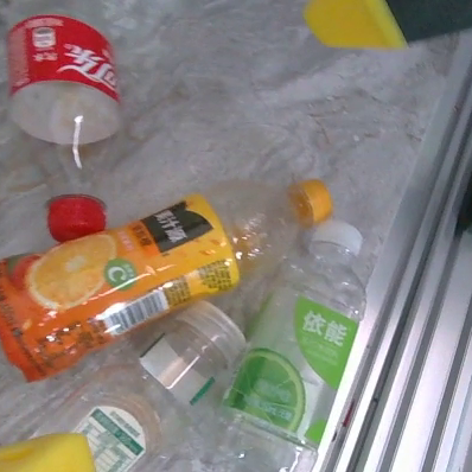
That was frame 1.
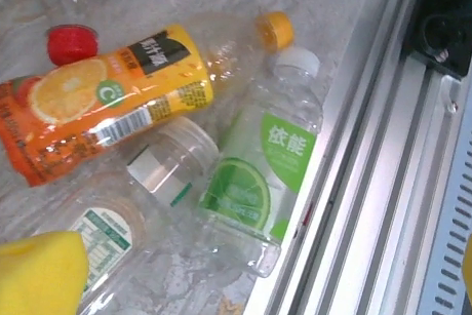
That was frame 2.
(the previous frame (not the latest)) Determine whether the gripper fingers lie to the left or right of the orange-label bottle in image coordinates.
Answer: right
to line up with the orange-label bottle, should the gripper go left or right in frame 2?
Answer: left
